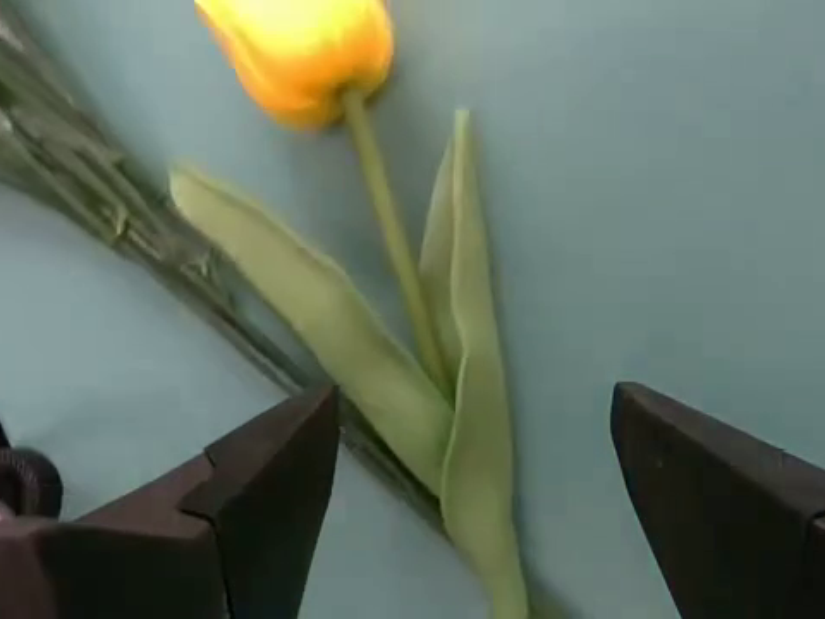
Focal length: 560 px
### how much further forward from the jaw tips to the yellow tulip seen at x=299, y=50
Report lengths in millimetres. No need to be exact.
18 millimetres

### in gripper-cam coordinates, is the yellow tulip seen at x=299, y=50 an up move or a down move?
Up

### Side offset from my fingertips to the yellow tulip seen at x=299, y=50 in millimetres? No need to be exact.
35 millimetres to the left

